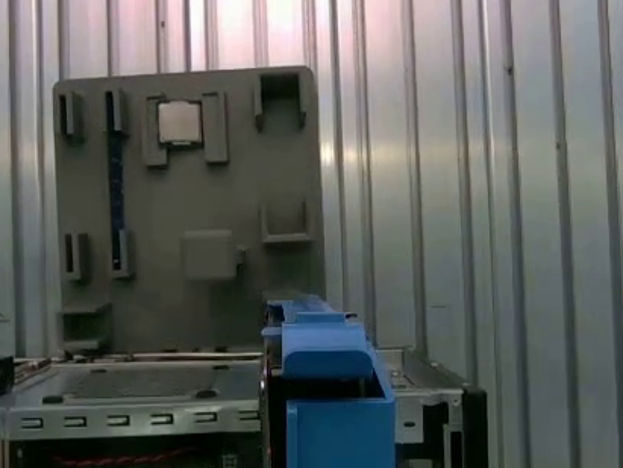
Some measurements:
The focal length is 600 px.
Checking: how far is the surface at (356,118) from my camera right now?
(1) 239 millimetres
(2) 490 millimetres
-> (2) 490 millimetres
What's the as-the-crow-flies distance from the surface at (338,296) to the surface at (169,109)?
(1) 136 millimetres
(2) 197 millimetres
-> (2) 197 millimetres
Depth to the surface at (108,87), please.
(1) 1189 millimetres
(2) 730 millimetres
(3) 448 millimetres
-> (3) 448 millimetres
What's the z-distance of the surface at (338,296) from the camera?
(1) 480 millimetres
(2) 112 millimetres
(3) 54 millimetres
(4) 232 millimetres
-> (1) 480 millimetres
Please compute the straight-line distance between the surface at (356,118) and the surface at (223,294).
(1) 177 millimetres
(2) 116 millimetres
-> (1) 177 millimetres
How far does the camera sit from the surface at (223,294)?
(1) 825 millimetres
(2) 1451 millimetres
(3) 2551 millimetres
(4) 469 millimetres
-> (4) 469 millimetres
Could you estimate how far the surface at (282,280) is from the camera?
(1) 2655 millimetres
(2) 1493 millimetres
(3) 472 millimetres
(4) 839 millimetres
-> (3) 472 millimetres
